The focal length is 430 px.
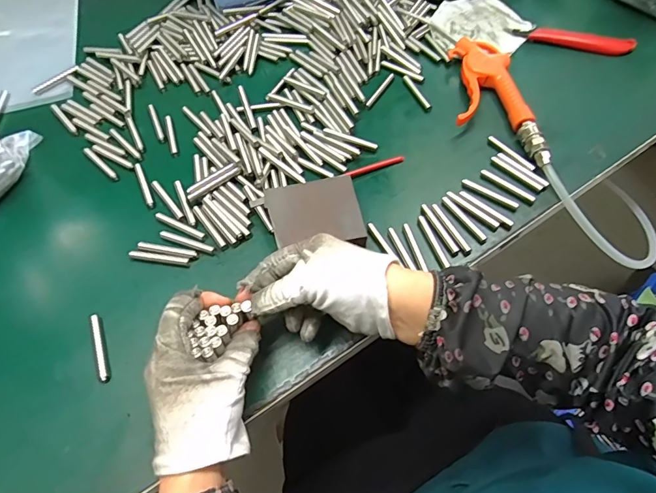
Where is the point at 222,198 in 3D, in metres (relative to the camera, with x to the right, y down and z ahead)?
(-0.102, -0.049, 0.434)

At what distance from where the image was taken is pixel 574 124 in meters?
0.43

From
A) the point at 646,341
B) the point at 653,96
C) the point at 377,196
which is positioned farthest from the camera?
the point at 653,96

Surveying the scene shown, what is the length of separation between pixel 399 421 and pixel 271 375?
264mm

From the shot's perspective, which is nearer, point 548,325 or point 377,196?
point 548,325

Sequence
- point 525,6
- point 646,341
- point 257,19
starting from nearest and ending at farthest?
point 646,341, point 257,19, point 525,6

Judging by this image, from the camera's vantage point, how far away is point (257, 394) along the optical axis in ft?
1.14

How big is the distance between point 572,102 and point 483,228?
201mm

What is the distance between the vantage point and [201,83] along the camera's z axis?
51.9cm

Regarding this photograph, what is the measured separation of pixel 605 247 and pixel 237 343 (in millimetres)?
345

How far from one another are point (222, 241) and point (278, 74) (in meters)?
0.23

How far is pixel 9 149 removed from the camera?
0.49 metres

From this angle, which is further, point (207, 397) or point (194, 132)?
point (194, 132)

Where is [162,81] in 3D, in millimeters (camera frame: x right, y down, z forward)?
(-198, -201, 531)

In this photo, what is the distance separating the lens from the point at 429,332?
29.3 cm

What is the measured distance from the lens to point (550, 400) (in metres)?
0.31

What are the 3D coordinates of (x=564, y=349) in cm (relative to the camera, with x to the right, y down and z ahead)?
(15.8, 6.8, 27.4)

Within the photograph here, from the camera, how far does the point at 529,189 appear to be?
1.288 feet

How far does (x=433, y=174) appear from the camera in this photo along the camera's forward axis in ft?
1.38

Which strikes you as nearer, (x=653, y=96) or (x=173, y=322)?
(x=173, y=322)

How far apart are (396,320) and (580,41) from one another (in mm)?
425

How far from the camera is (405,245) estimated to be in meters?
0.38

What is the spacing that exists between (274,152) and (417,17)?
265 mm
